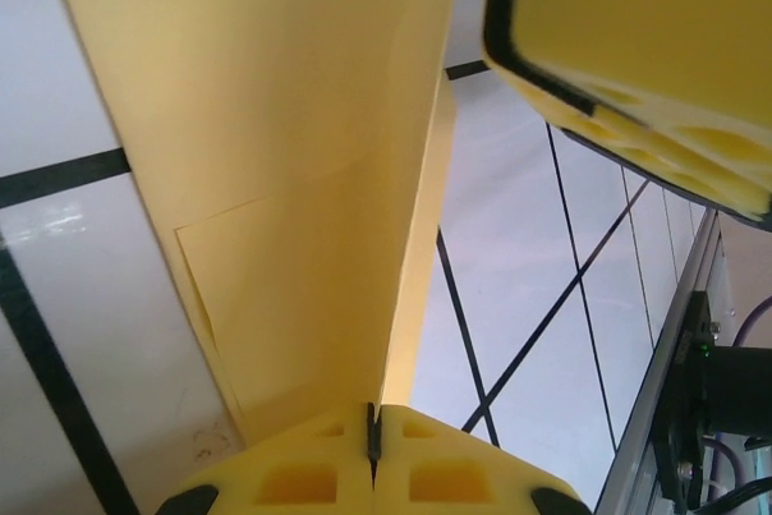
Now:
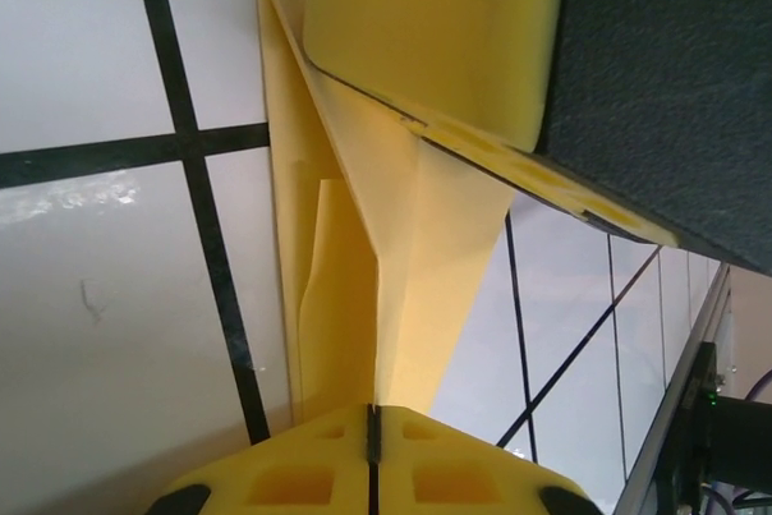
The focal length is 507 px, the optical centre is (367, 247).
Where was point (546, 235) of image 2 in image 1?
[483, 216]
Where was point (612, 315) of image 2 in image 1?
[579, 285]
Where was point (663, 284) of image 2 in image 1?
[639, 241]
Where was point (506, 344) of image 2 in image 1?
[446, 340]
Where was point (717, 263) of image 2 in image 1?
[702, 209]
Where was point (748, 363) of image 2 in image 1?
[746, 303]
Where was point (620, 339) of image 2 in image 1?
[592, 306]
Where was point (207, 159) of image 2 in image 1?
out of view
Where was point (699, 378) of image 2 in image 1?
[691, 330]
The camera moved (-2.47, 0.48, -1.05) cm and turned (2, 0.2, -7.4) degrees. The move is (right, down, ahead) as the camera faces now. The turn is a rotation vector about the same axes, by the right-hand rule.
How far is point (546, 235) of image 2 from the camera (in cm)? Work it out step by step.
Same point in image 1: (483, 216)
Lens distortion: small
With the camera's turn undone = (483, 216) rotated by (-2, -0.2, 7.4) degrees = (483, 249)
Shift in x = 483 - 546 = -63 px
Pixels from centre = 483 - 367 = 116 px
Depth = (focal length * move right - pixels from centre * move ahead) / shift = (507 * (-2.47) - 116 * (-1.05)) / (-63) = (-1252.29 - (-121.8)) / (-63) = -1130.49 / (-63) = 17.9 cm
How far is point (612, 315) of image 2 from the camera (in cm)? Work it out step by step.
Same point in image 1: (579, 285)
Lens distortion: small
With the camera's turn undone = (579, 285) rotated by (-2, -0.2, 7.4) degrees = (570, 330)
Shift in x = 570 - 612 = -42 px
Pixels from centre = 570 - 367 = 203 px
Depth = (focal length * move right - pixels from centre * move ahead) / shift = (507 * (-2.47) - 203 * (-1.05)) / (-42) = (-1252.29 - (-213.15)) / (-42) = -1039.14 / (-42) = 24.7 cm
